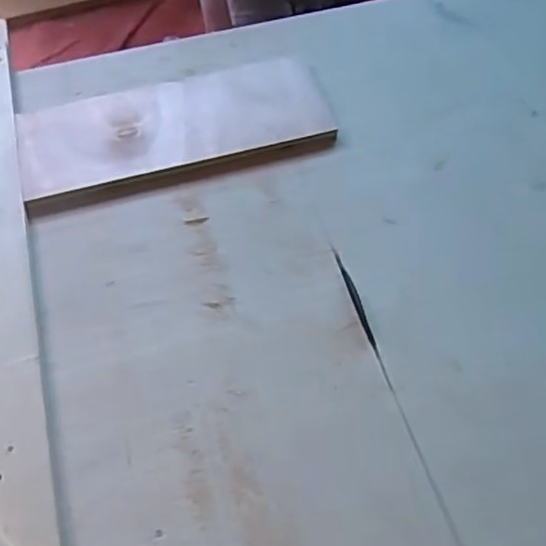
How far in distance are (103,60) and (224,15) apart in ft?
1.47

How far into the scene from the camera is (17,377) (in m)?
0.80

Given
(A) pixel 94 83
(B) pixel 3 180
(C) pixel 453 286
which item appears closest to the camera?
(C) pixel 453 286

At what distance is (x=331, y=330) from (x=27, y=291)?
405 millimetres

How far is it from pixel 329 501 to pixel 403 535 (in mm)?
87

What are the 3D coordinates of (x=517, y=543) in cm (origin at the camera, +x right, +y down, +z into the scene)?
(26.1, 28.8, 69.5)

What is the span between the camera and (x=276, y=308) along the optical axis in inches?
33.92

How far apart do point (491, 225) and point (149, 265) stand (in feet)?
1.54

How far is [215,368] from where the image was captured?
31.96 inches

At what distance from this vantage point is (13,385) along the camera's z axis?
0.80m

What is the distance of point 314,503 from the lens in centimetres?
71.9

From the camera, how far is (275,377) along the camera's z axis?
31.31 inches

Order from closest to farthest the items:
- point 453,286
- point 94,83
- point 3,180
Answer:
1. point 453,286
2. point 3,180
3. point 94,83

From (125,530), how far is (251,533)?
0.452 ft

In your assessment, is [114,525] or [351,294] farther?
[351,294]

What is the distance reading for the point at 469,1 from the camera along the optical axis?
45.38 inches

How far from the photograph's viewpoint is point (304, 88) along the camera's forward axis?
40.92 inches

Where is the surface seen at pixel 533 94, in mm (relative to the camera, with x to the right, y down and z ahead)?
(423, -290, 1046)

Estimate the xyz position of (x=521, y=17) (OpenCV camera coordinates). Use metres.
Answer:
(0.438, -0.451, 1.134)

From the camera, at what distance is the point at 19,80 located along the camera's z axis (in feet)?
3.52

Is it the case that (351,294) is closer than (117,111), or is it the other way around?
(351,294)

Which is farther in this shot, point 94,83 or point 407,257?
point 94,83

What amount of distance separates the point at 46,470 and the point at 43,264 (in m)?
0.28
